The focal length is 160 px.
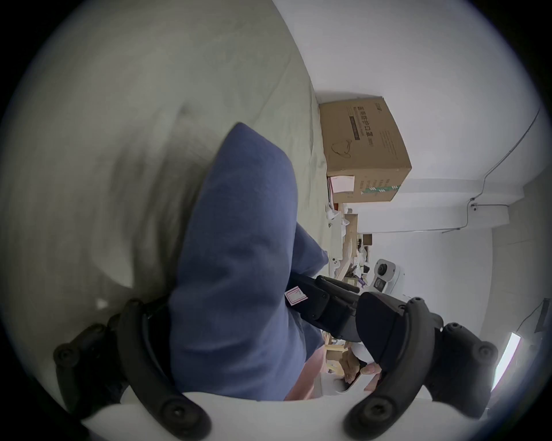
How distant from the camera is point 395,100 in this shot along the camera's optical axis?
742 mm

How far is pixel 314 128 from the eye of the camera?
0.513 m

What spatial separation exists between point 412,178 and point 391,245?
1.395 m

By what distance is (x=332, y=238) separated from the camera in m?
0.880

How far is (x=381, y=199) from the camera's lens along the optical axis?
1069 mm

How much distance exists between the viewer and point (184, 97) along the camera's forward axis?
0.065 meters

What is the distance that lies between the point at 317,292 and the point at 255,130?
17.0cm

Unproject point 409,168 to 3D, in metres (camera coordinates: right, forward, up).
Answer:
(0.698, 0.641, 0.280)

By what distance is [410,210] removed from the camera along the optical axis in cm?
226.8

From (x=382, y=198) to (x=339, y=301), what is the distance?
1.182 m

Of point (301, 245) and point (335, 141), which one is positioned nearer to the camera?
point (301, 245)

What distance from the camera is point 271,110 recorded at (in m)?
0.173

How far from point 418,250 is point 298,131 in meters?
3.349

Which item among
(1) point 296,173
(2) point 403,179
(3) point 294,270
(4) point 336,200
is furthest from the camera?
(4) point 336,200

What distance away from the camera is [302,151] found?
30.1 cm

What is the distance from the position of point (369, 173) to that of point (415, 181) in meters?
1.675

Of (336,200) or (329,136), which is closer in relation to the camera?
(329,136)

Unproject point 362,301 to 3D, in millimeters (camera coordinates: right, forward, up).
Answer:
(54, 85, -50)

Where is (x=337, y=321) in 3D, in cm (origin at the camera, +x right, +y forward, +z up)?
(5.9, 13.0, -9.6)

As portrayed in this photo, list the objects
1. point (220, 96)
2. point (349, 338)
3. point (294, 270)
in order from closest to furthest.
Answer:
point (220, 96) < point (349, 338) < point (294, 270)

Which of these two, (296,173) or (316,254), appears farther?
(296,173)

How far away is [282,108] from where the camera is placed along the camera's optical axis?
20.9 cm

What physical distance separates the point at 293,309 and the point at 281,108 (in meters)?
0.269
